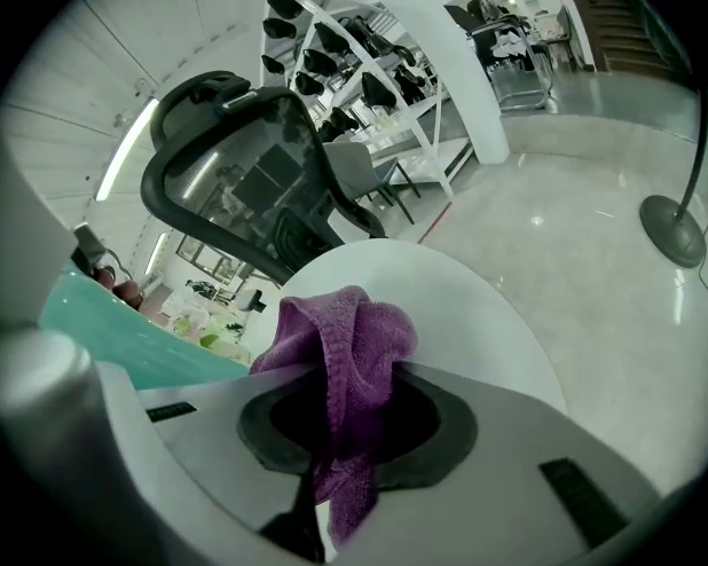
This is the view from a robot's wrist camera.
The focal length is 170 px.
<question>Which sits closer to the camera, the spot at (233, 211) or the spot at (309, 172), in this frame?</question>
<answer>the spot at (233, 211)</answer>
<question>From the camera, how far is the spot at (336, 143)? I need it in millimeters.</question>
<answer>747 millimeters</answer>
<question>Please report the distance between the lens and the spot at (439, 236). I need it in millimeters.</question>
<answer>1009 millimeters</answer>
